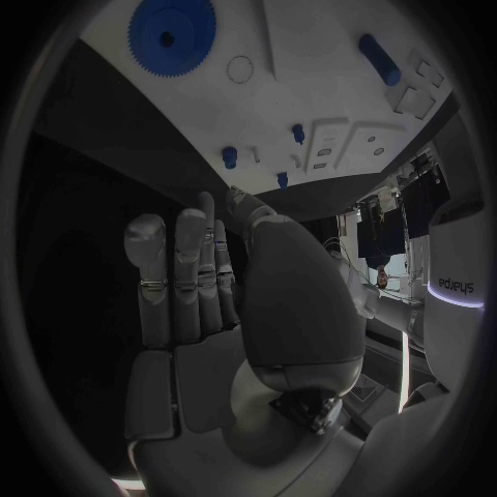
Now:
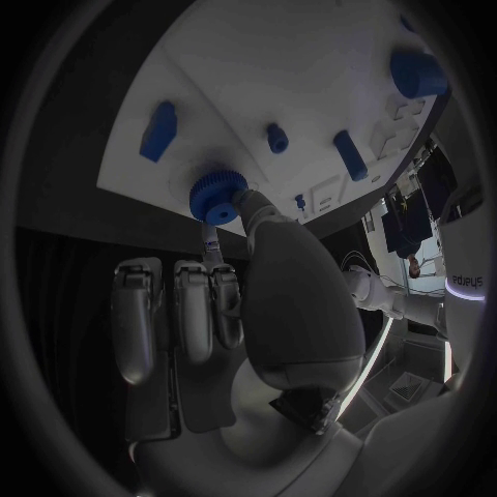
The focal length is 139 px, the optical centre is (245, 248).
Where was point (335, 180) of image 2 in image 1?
[343, 122]
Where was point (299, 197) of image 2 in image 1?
[298, 127]
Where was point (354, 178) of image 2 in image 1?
[386, 77]
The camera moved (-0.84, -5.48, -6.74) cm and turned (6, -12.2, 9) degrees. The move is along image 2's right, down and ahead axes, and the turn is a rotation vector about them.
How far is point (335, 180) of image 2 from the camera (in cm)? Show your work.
Same point in image 1: (343, 122)
Lens distortion: too large to triangulate
Estimated depth: about 18.1 cm
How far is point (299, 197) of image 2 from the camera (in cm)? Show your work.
Same point in image 1: (298, 127)
Lens distortion: too large to triangulate
Estimated depth: about 20.9 cm
